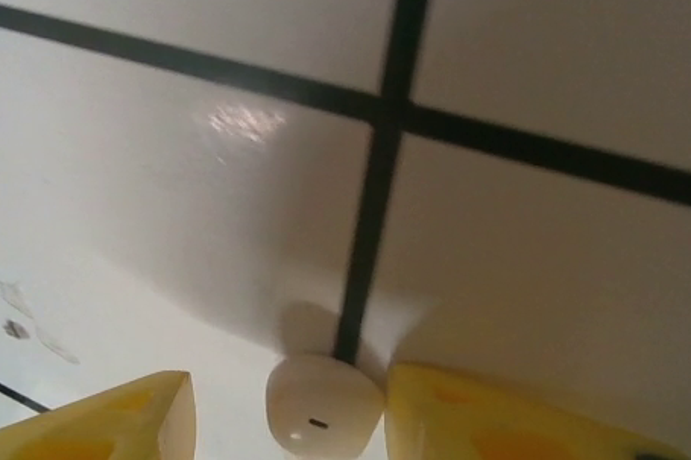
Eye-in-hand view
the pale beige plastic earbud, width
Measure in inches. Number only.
0.7
